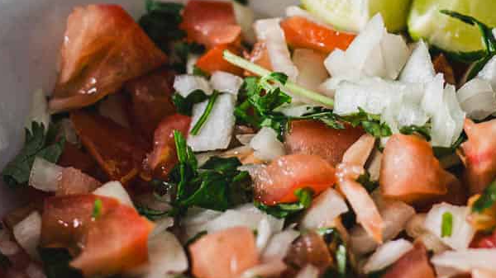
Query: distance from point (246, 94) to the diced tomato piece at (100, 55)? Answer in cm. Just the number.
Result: 3.0
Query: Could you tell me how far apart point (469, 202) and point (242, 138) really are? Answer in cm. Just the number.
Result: 4.8
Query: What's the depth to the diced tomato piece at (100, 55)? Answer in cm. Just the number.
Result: 44.8
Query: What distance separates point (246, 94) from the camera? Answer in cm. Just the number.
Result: 44.9
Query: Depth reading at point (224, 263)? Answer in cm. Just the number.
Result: 41.1
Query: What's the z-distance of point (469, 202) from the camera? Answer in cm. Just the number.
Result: 42.3
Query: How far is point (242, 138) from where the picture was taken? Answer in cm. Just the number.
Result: 44.3
